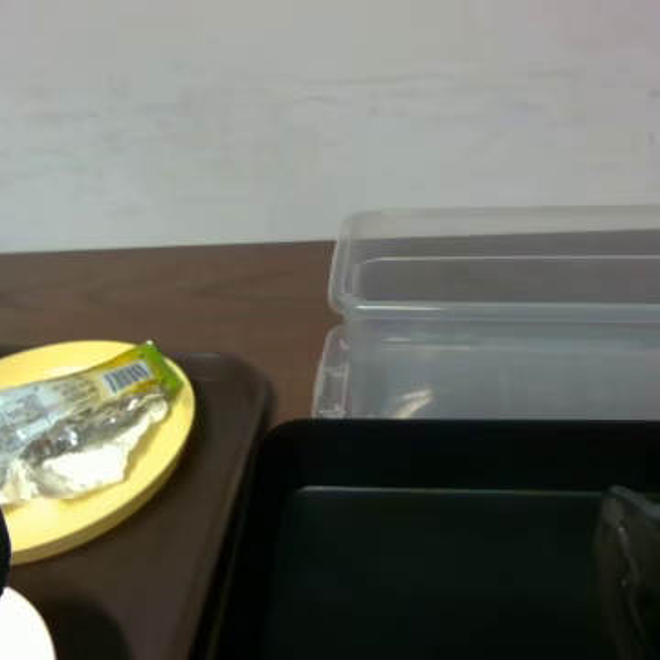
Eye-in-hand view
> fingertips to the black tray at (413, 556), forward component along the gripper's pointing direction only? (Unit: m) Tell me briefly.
0.14 m ahead.
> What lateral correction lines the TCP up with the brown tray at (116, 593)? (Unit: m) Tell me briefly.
Looks like 0.08 m left.
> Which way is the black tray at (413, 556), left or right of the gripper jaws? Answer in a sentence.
That's right.
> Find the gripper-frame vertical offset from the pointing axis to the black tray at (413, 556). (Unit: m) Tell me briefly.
Around 0.14 m down, I think.
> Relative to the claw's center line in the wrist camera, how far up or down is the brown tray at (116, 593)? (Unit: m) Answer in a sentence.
I'd say 0.16 m down.
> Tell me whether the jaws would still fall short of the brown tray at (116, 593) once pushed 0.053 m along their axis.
yes
